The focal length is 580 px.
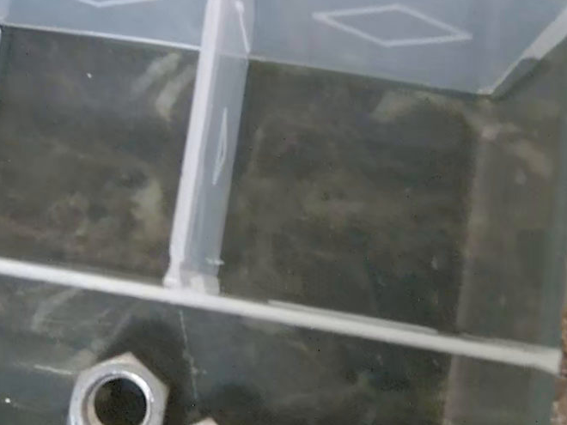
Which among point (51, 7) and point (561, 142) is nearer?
point (561, 142)

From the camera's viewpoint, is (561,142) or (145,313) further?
(145,313)

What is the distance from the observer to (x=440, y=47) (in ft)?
0.467

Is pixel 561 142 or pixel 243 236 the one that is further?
pixel 243 236

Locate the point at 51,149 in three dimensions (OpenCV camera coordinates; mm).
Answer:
(-67, -16, 168)

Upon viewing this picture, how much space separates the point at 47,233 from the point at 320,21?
9.3cm

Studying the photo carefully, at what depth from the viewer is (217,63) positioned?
116 millimetres

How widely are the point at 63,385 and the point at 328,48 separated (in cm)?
11.3

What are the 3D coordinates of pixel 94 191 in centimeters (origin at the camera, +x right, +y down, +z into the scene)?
(-5.4, -0.5, 16.7)

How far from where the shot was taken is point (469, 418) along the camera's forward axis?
0.146m

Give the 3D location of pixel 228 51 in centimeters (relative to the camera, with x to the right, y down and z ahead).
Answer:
(-1.2, -3.2, 12.7)

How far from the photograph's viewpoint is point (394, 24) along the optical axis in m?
0.136

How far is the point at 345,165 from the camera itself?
0.166 metres

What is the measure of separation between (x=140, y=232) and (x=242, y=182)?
0.105 feet

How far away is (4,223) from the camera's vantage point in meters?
0.166

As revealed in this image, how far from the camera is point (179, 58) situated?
6.74 inches

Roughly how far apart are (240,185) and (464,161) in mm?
63

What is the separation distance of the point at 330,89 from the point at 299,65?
1.1 cm

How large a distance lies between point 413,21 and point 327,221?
0.055 metres

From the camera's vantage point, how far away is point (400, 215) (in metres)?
0.164

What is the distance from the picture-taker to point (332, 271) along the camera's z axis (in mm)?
162
